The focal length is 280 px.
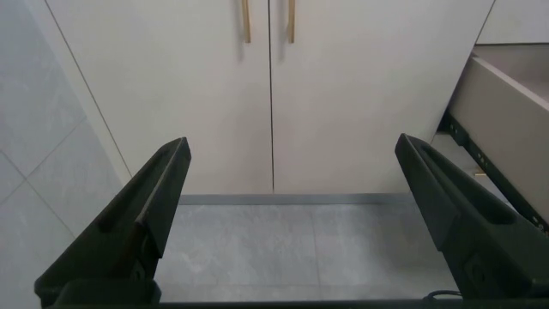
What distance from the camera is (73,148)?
1.974 feet

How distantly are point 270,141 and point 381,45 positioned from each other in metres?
0.330

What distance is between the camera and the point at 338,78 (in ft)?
1.951

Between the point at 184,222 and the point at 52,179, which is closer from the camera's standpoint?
the point at 52,179

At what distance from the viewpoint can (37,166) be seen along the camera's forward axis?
508 mm

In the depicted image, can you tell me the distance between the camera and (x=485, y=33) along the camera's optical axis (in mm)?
533

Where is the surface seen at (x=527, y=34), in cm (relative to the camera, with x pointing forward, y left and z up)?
(53.8, -49.7, 23.8)

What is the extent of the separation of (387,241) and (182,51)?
0.781 metres

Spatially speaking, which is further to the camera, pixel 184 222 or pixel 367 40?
pixel 184 222

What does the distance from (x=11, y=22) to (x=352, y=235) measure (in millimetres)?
936

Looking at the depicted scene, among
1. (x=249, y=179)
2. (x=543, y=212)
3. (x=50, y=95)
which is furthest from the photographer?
(x=249, y=179)

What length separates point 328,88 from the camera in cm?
61.2

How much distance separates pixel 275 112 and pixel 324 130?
134mm

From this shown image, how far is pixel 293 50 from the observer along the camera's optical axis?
21.67 inches

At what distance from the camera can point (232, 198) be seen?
95.5 cm

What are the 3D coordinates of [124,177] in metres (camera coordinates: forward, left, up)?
(0.793, 0.427, -0.059)

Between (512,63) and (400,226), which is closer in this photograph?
(512,63)

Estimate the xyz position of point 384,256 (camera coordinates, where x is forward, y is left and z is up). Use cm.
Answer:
(83.1, -33.3, -29.9)

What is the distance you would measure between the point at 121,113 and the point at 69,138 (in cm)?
11.6

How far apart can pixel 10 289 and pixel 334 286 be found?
698 millimetres

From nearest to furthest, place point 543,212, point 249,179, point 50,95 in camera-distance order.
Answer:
point 543,212 → point 50,95 → point 249,179

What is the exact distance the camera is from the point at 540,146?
429 mm

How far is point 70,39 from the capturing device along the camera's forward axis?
52.7 centimetres
